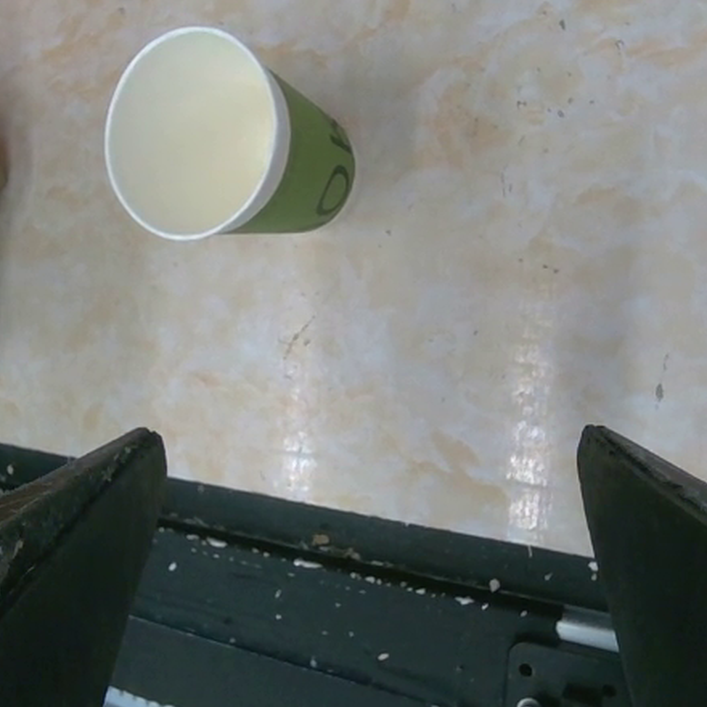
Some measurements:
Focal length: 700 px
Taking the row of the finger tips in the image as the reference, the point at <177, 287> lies above it.
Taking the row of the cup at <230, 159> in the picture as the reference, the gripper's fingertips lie below it.
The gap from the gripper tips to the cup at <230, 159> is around 0.228 m.
